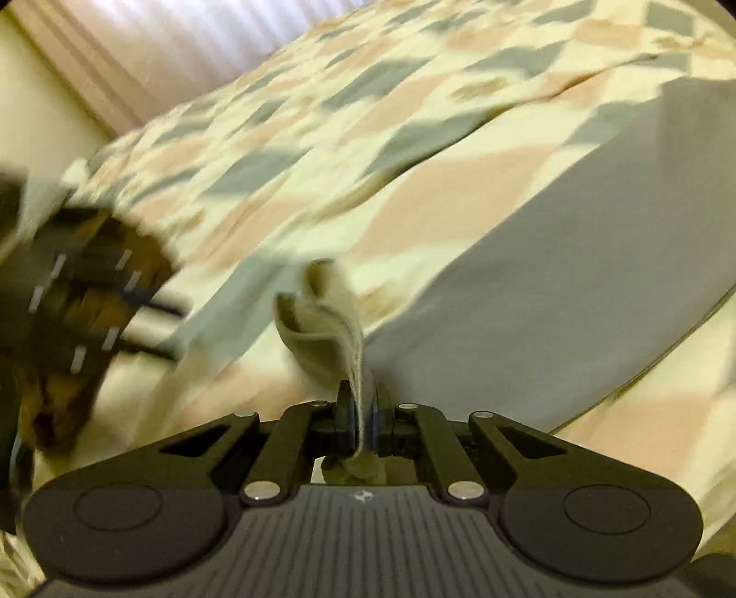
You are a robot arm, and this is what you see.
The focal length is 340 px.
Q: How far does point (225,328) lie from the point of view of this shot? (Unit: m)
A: Estimated at 0.323 m.
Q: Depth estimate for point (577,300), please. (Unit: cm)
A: 19.8 cm from the camera.
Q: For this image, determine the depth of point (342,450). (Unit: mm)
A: Roughly 93 mm.
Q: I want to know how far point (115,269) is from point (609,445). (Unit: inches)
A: They're about 13.3 in apart.
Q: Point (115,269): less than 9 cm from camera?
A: No
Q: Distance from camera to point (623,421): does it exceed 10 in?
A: No
